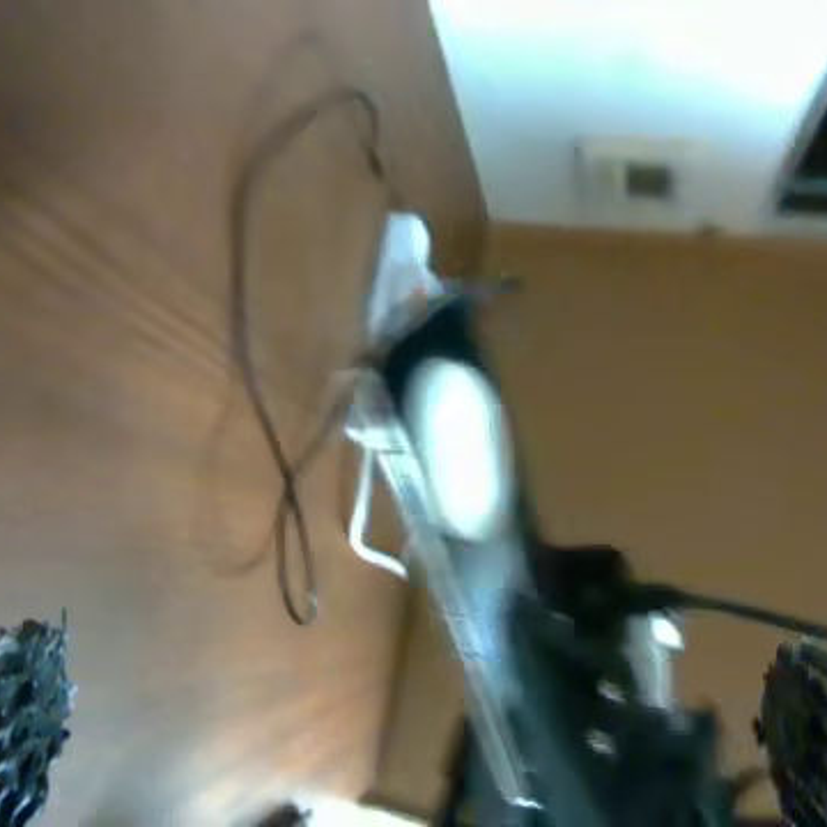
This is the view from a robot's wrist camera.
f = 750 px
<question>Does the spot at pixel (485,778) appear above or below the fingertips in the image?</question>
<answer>below</answer>
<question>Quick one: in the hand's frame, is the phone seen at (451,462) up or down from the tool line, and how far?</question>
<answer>down by 4.2cm</answer>
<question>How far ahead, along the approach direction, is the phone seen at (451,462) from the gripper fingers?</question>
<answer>12.8cm</answer>
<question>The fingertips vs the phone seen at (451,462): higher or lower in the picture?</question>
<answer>lower</answer>
